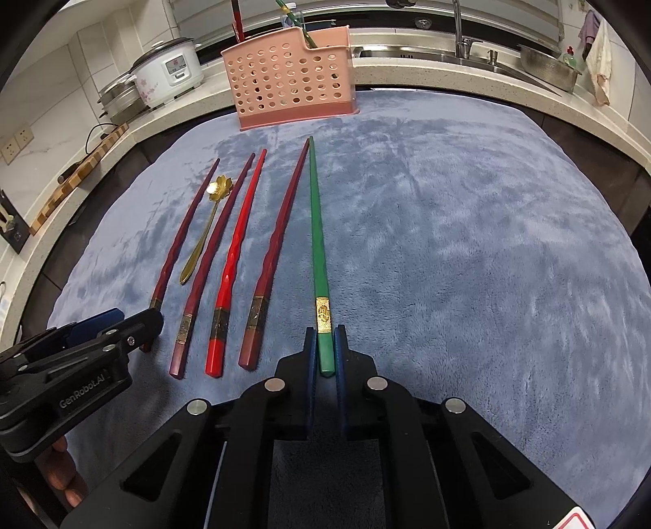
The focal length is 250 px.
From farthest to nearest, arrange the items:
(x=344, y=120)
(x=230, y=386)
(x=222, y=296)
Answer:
1. (x=344, y=120)
2. (x=222, y=296)
3. (x=230, y=386)

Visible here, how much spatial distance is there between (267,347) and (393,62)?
0.505 metres

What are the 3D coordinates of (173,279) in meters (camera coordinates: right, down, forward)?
(-0.115, 0.004, 0.165)

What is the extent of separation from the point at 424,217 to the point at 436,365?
94 mm

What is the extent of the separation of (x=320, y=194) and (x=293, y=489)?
0.623 ft

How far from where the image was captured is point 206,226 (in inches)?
7.70

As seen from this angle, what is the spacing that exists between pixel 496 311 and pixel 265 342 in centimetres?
12.4

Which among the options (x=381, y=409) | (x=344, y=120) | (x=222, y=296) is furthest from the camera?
(x=344, y=120)

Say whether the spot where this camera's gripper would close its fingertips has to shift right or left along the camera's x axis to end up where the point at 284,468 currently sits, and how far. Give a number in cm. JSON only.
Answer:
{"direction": "left", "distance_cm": 2.0}

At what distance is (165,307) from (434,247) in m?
0.182

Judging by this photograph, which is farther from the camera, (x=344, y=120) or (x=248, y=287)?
(x=344, y=120)

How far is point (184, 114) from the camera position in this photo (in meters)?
0.426

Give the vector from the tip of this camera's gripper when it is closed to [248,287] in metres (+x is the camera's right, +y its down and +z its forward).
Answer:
(-0.049, -0.028, 0.019)

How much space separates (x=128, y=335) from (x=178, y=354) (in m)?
0.032

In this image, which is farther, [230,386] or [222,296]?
[222,296]

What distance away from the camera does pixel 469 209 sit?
0.492 ft

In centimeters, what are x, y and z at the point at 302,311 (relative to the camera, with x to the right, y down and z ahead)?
(-1.3, 2.0, 13.2)

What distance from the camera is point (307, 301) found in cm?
13.6

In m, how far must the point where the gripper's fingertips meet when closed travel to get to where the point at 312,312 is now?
0.018

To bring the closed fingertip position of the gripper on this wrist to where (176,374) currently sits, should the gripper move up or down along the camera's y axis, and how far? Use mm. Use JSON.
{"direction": "down", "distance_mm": 20}

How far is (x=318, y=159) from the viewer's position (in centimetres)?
22.3

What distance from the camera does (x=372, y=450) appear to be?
0.288ft

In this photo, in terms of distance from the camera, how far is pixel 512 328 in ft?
0.339

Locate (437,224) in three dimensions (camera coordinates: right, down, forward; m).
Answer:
(0.070, -0.031, 0.148)

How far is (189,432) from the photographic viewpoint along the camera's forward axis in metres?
0.051

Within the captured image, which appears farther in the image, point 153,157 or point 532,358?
point 153,157

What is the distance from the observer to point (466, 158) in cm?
18.5
